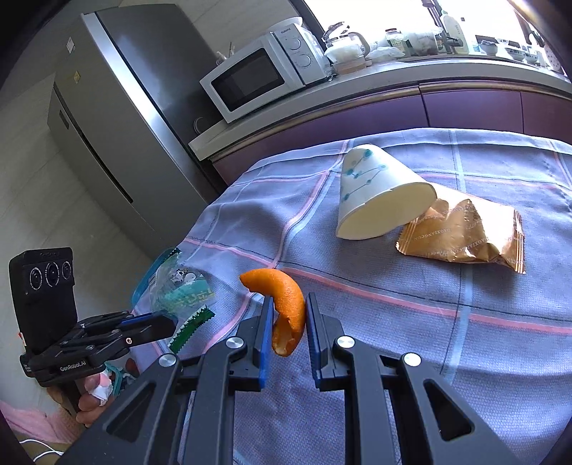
In terms of depth, which comes first from the camera: the spot at (375, 152) or the spot at (280, 329)?
the spot at (280, 329)
In terms of depth, which comes first from the camera: the spot at (116, 186) or the spot at (231, 213)?
the spot at (231, 213)
In terms of depth, which comes first from the camera: the spot at (284, 329) or the spot at (143, 201)?
the spot at (284, 329)
